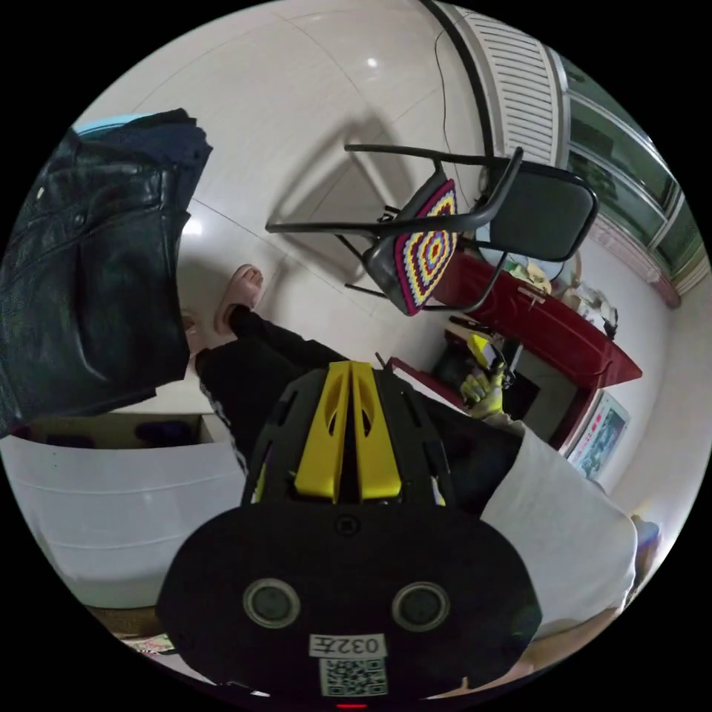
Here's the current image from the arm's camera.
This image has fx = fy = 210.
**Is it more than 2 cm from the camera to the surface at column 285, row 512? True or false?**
True.

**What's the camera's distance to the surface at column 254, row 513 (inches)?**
About 1.8 in.

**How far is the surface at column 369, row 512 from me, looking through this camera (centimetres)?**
About 4.8 cm.

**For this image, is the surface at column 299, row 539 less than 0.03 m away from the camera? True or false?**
False.

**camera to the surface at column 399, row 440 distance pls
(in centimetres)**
About 7.6 cm.

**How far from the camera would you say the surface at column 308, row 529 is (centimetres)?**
About 4.3 cm.

